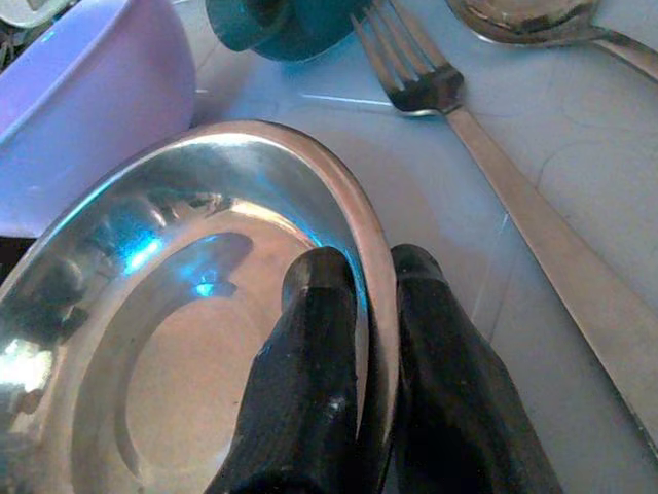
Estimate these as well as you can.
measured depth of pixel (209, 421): 4.6 inches
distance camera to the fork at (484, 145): 4.4 inches
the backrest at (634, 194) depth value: can't see any backrest
